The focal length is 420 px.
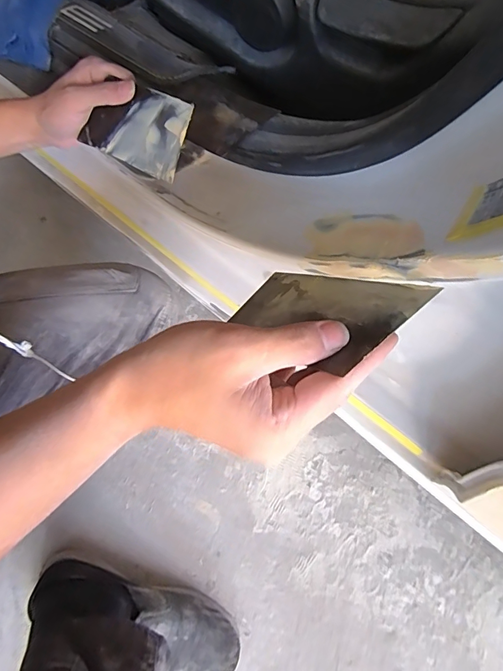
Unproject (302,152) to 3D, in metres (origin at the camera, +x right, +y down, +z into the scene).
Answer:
(0.042, -0.152, 0.326)

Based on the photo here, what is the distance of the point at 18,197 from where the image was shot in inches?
29.95

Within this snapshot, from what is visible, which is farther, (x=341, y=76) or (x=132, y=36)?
(x=132, y=36)

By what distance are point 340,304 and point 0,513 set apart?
0.23 m

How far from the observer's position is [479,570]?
654 millimetres

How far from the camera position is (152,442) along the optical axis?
67.2cm

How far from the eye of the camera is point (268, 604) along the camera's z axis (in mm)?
629

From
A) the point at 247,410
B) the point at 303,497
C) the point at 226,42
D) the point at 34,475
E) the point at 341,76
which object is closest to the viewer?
the point at 247,410

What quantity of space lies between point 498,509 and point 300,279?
7.25 inches

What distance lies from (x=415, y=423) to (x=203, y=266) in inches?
9.88

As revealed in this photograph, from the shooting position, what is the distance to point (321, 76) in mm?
381

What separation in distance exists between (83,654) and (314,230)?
1.460 feet

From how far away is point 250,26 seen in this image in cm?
37.5

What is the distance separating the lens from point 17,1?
44.1cm

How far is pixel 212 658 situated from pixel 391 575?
0.25m

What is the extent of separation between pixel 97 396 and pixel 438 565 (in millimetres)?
594

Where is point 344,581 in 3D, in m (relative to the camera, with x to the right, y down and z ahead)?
(0.123, 0.318, 0.639)

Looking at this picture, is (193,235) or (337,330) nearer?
(337,330)

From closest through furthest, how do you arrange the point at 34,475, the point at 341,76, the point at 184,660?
the point at 34,475
the point at 341,76
the point at 184,660

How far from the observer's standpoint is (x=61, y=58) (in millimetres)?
450

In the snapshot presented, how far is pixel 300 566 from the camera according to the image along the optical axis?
64.0 cm

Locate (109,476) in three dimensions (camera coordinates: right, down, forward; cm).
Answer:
(-21.0, 19.8, 66.1)
